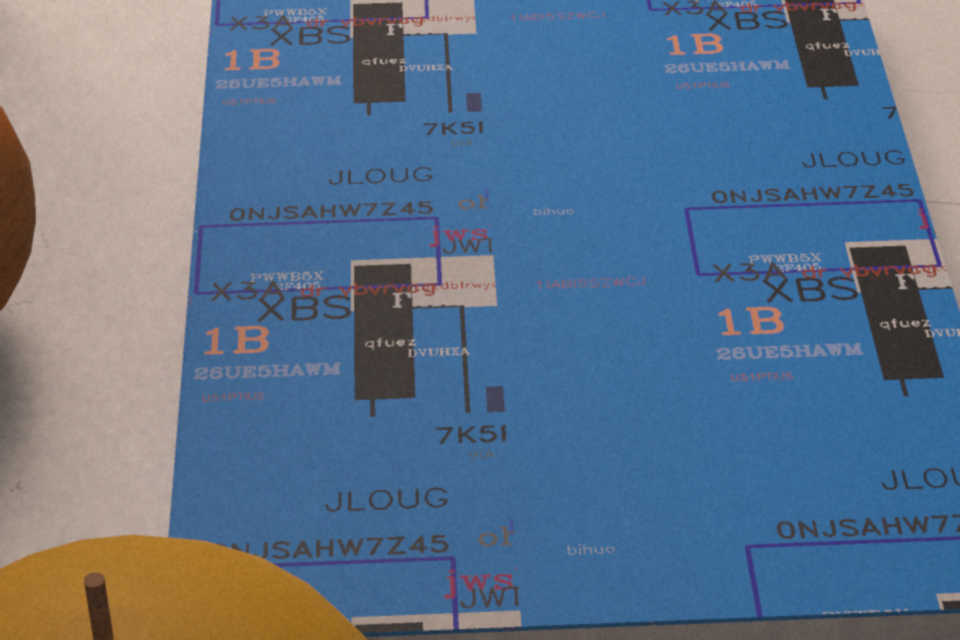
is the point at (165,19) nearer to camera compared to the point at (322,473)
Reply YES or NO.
NO
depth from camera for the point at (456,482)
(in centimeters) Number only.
41.0
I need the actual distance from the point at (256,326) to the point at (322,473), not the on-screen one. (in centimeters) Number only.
4.2
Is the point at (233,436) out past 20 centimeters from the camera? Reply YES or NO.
YES
